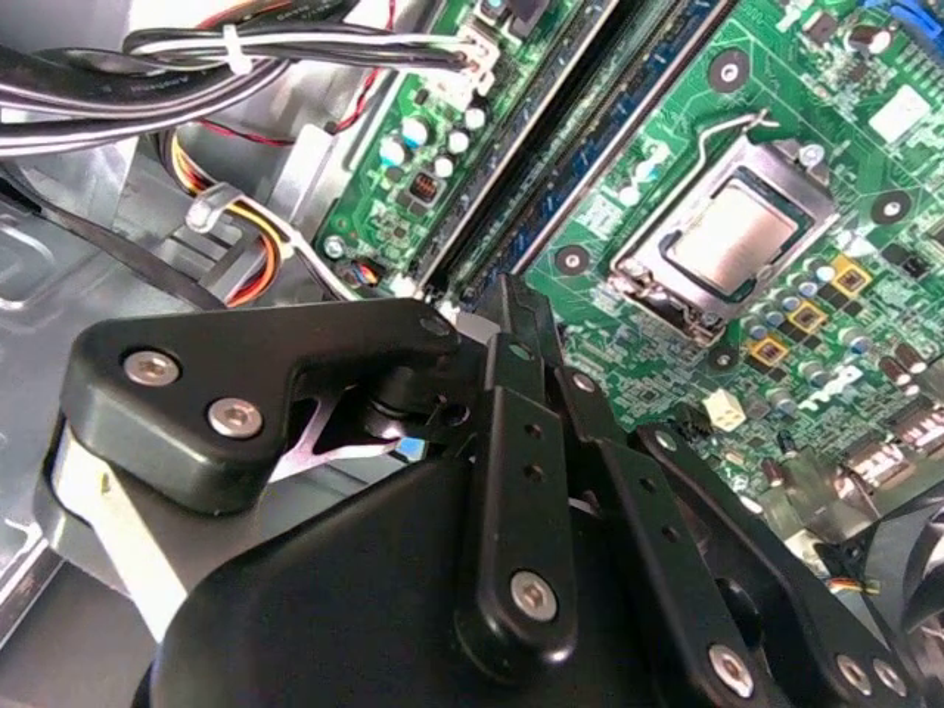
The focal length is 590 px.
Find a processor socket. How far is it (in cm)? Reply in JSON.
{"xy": [732, 227], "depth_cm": 19.3}
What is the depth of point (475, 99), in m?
0.173
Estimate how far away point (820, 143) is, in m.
0.182
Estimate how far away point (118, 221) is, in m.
0.170
